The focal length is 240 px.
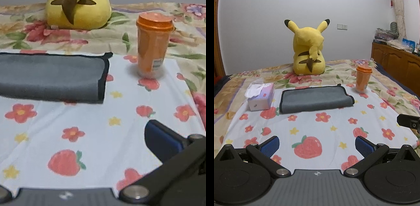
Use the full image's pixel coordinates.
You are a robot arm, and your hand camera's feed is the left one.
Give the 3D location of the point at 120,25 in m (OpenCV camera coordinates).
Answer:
(0.071, -0.283, 0.855)

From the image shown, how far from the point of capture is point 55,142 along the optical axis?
369mm

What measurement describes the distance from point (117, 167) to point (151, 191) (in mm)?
280

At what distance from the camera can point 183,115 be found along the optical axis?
43.3 centimetres

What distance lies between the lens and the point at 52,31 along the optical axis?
77.0cm

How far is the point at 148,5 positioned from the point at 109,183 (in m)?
0.919

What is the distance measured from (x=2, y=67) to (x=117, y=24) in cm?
48.8

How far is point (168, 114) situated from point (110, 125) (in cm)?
11.3

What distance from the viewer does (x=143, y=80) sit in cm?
52.9

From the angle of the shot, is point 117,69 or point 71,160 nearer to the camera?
point 71,160

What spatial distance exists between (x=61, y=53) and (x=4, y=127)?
0.297 m

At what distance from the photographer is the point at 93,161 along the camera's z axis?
1.124 feet

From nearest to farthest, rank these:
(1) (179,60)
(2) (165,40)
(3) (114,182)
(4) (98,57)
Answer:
(3) (114,182), (2) (165,40), (4) (98,57), (1) (179,60)

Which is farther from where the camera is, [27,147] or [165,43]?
[165,43]

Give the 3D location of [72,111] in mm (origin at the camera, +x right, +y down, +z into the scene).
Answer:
(-55, 16, 433)

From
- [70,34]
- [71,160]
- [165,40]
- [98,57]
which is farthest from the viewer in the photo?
[70,34]

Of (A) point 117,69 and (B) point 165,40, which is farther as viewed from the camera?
(A) point 117,69

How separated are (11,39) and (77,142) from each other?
0.538 m

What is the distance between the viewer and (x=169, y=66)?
0.589 meters

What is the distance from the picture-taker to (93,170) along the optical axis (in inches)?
12.94

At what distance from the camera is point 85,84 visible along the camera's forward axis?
0.460 meters

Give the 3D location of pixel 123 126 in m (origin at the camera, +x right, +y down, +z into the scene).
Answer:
(0.036, 0.040, 0.408)

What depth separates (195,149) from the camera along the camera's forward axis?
86 mm
